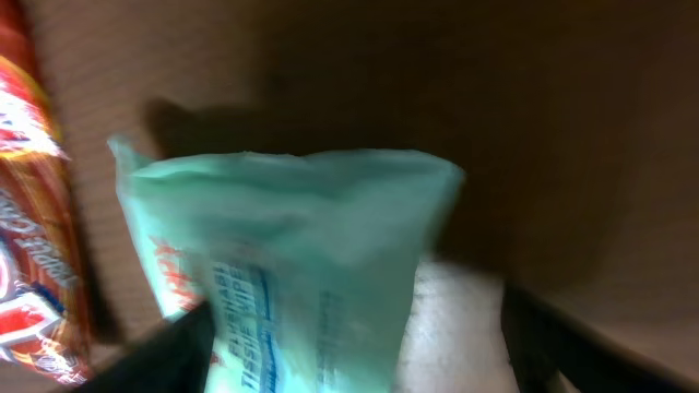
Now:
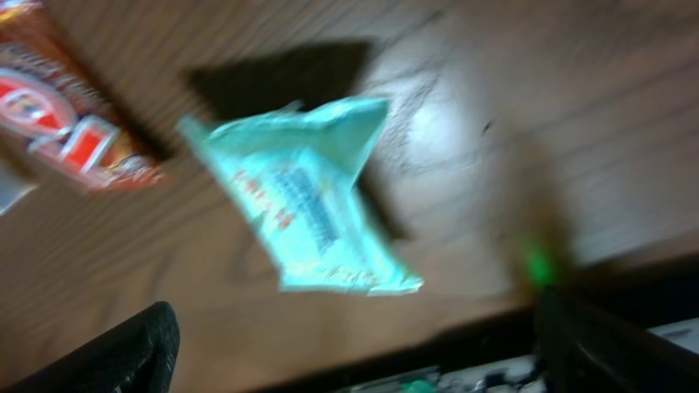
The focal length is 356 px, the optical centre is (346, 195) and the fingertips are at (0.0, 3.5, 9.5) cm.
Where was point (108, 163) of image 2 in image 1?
[23, 351]
